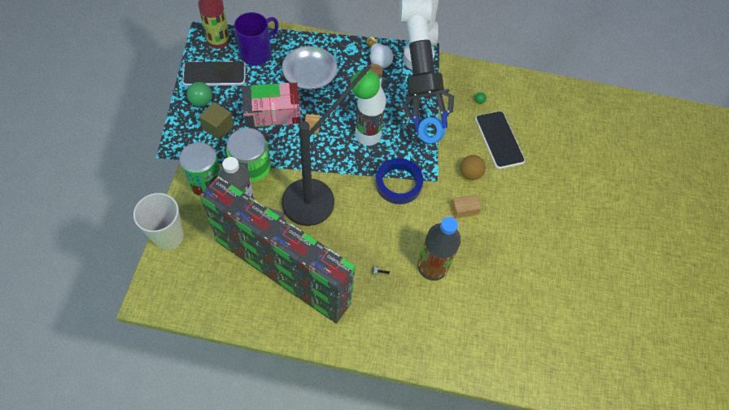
(1) If I'm looking through this camera, how far away is the surface at (x=233, y=242)?
(A) 0.83 metres (B) 0.56 metres (C) 1.23 metres
Solution: C
(2) If I'm looking through this camera, how far away is the cup near (x=158, y=218)?
(A) 0.78 metres (B) 0.47 metres (C) 2.13 metres (D) 1.29 metres
Solution: D
(3) If I'm looking through this camera, how far away is the box near (x=279, y=250)?
(A) 2.02 metres (B) 1.09 metres
Solution: B
(4) If I'm looking through this camera, how far away is the can near (x=199, y=166)?
(A) 0.70 metres (B) 1.27 metres (C) 2.29 metres
Solution: B
(5) If I'm looking through this camera, how far away is the block near (x=465, y=207)?
(A) 1.35 metres (B) 3.40 metres (C) 0.85 metres (D) 2.14 metres
Solution: A
(6) If I'm looking through this camera, how far away is the surface at (x=176, y=217)?
(A) 3.38 metres (B) 2.02 metres (C) 1.21 metres (D) 5.65 metres
Solution: C
(7) Judging from the image, how far is the can near (x=199, y=166) from the box near (x=279, y=250)?
(A) 0.30 metres (B) 0.57 metres (C) 0.16 metres
Solution: A
(8) Does the surface at (x=219, y=86) fall at a range of less than 0.6 metres from the camera?
(A) Yes (B) No
Solution: B
